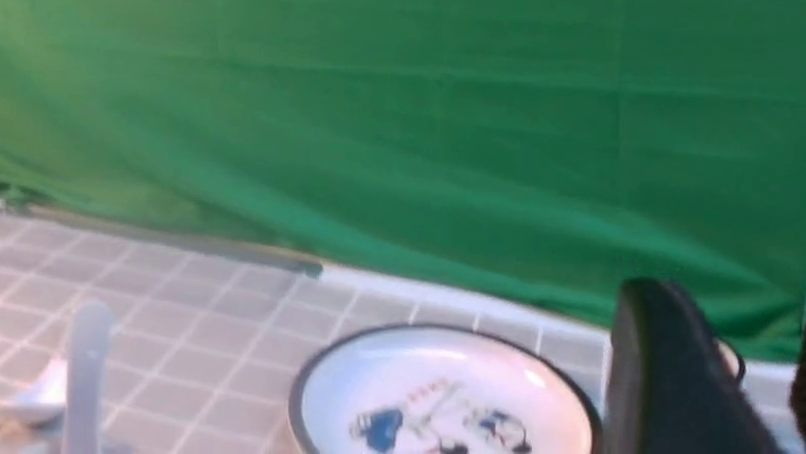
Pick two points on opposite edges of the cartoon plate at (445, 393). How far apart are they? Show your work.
Physical span ≈ 17.9 cm
Edges: (292, 388), (580, 388)
Apparent span = 580 - 292 = 288 px
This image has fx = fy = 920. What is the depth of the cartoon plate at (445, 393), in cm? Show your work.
Depth = focal length * physical span / apparent span = 920 * 17.9 / 288 = 57.2 cm
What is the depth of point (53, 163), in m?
0.817
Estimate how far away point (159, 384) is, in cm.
58.1
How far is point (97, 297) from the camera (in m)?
0.669
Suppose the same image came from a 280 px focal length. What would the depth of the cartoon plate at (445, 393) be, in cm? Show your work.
Depth = focal length * physical span / apparent span = 280 * 17.9 / 288 = 17.4 cm
